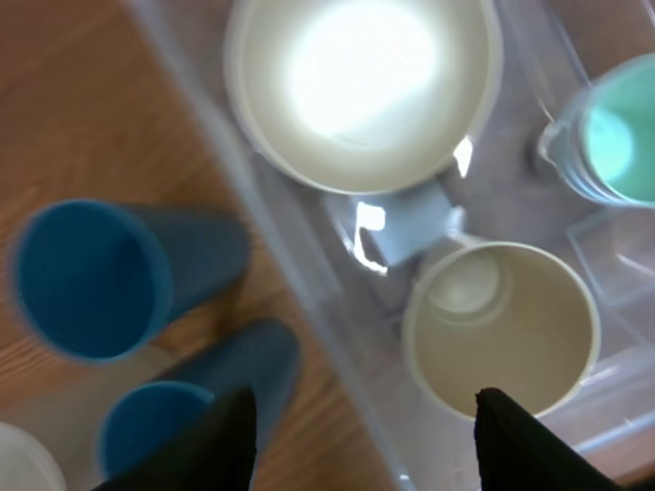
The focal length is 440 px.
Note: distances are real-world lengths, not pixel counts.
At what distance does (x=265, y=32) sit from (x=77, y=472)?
30.1 cm

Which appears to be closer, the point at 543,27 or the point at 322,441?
the point at 543,27

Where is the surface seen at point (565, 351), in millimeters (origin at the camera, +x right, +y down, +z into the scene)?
(140, 62, 248)

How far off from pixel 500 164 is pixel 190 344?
0.323m

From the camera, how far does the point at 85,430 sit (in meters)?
0.304

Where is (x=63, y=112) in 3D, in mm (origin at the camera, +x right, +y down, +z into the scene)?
(-239, -121, 425)

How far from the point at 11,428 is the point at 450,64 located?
0.364 metres

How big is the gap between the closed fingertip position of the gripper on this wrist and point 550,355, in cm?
21.2

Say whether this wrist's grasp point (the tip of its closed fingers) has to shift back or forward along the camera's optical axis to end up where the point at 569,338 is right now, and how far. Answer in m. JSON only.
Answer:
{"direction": "forward", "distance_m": 0.154}

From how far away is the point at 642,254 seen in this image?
1.130 feet

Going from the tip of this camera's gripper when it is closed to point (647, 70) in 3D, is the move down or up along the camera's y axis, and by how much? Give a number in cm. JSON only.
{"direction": "up", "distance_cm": 13.3}

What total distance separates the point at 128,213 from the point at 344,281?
0.651 ft

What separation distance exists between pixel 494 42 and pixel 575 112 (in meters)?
0.065

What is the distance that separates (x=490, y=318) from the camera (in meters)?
0.350

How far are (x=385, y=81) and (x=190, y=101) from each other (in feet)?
0.581

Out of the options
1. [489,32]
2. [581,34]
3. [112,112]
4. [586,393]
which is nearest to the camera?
[489,32]

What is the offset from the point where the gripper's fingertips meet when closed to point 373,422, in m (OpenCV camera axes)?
(0.035, 0.129, 0.312)

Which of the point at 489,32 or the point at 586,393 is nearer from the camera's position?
the point at 489,32

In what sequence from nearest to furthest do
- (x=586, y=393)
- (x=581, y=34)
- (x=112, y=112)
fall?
(x=581, y=34) → (x=586, y=393) → (x=112, y=112)

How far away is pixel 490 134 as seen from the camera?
0.356 m

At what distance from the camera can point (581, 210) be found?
35.0 cm

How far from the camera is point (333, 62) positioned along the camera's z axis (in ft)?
1.107

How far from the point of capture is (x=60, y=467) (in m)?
0.269

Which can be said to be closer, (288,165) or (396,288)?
(288,165)

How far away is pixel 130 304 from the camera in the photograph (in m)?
0.330

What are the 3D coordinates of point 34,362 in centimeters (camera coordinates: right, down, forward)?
(-28.7, 11.5, 46.2)

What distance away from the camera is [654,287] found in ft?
1.134
